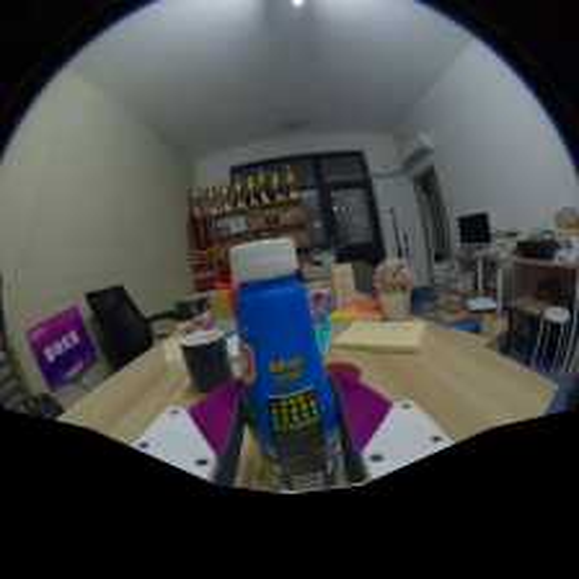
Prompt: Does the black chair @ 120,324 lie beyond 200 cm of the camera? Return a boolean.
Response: False

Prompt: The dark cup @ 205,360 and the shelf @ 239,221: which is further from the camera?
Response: shelf

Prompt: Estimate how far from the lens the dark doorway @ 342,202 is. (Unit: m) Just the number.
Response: 3.570

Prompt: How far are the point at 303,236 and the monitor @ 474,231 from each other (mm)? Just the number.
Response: 2481

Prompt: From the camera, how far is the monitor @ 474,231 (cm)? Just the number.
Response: 194.0

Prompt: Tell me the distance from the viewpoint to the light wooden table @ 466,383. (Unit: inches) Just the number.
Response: 8.8

